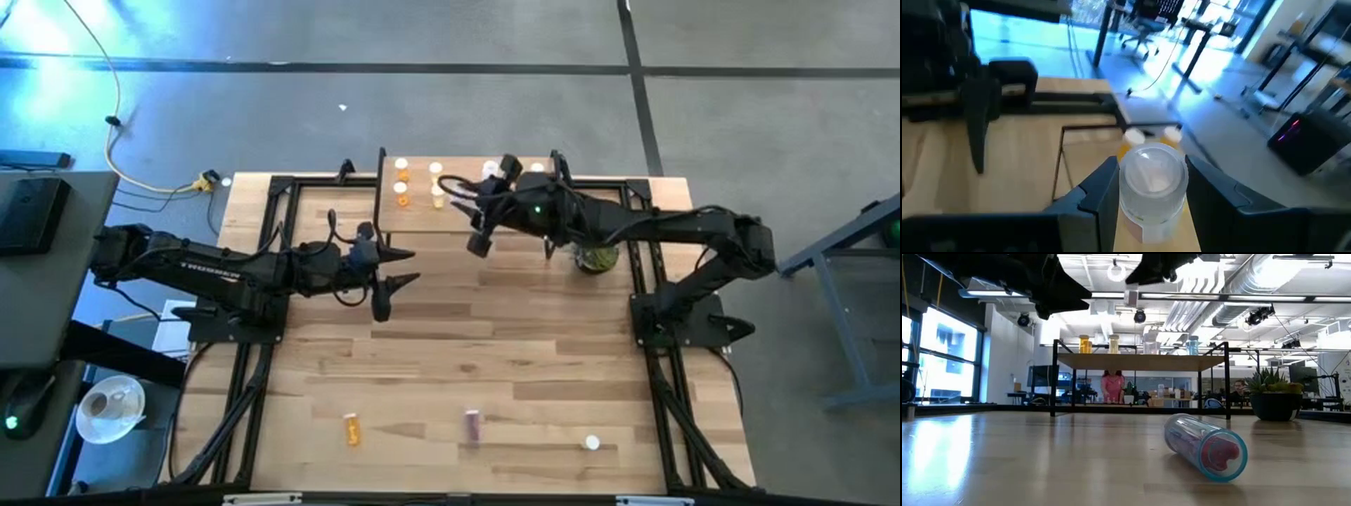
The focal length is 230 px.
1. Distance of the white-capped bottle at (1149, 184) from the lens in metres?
Around 0.10 metres
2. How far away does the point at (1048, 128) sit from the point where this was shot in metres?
Around 0.53 metres
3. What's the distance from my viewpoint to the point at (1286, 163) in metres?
Around 2.36 metres
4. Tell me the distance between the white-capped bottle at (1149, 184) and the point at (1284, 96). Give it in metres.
Around 4.09 metres
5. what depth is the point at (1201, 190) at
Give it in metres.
Around 0.08 metres
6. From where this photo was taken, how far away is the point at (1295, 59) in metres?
Around 4.17 metres
